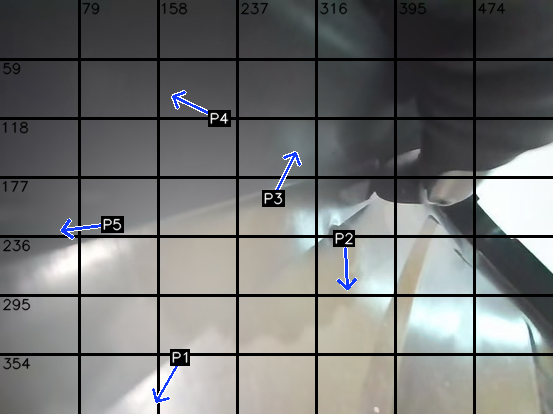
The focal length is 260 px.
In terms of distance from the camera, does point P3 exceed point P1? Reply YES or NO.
YES
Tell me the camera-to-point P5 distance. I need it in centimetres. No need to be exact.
Roughly 7 cm
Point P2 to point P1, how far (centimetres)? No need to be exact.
Roughly 7 cm
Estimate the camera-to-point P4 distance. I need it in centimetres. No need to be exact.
Roughly 7 cm
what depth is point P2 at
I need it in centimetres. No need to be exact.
Roughly 10 cm
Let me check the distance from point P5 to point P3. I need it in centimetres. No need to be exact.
Roughly 7 cm
